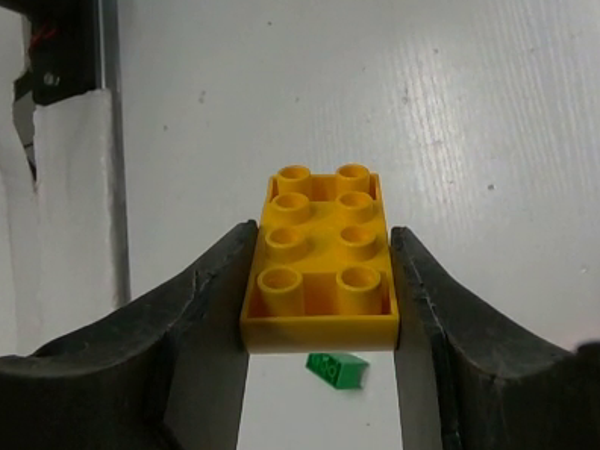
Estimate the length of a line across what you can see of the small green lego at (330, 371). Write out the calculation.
Actual span ≈ 3.2 cm
Endpoints: (311, 371), (364, 371)
Apparent span = 364 - 311 = 53 px
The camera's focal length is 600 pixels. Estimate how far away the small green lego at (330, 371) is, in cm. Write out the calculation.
Distance from the camera = focal length · actual span / apparent span = 600 · 3.2 / 53 = 36.2 cm
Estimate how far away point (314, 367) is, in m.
0.35
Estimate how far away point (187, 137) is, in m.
0.44
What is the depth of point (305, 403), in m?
0.36
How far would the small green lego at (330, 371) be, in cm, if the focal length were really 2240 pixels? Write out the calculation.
Distance from the camera = focal length · actual span / apparent span = 2240 · 3.2 / 53 = 135.2 cm
